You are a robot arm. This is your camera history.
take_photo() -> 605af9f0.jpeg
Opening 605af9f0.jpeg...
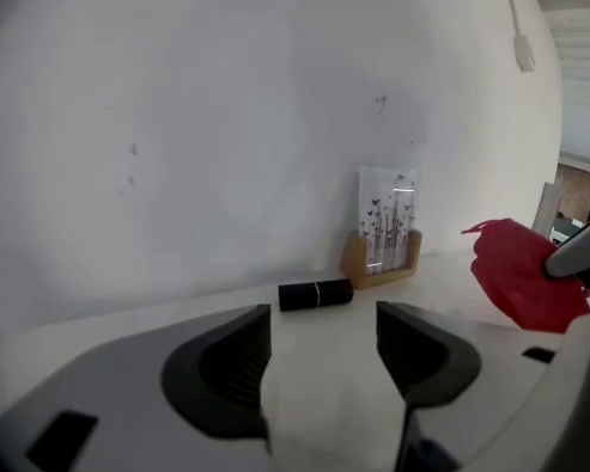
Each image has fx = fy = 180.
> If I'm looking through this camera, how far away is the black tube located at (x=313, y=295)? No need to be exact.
16 cm
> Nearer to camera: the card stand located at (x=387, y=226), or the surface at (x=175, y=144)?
the surface at (x=175, y=144)
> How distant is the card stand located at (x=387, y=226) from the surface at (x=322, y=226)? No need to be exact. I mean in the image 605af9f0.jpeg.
8 cm
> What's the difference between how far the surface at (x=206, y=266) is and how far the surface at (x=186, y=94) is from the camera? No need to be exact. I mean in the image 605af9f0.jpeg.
6 cm
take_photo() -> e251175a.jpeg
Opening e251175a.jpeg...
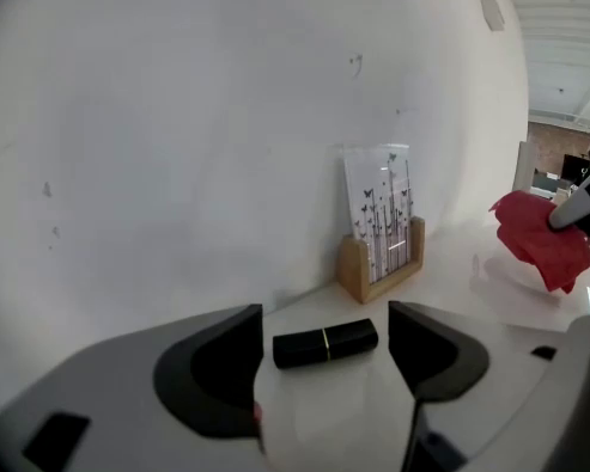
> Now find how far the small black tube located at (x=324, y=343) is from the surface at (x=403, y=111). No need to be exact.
22 cm
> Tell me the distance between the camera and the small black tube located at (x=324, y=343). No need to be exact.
11 cm
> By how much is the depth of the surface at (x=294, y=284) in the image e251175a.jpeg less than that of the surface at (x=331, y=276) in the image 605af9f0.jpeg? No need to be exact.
5 cm
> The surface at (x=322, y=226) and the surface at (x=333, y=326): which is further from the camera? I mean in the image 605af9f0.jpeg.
the surface at (x=322, y=226)
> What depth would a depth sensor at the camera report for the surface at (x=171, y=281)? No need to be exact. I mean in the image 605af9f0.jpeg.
17 cm
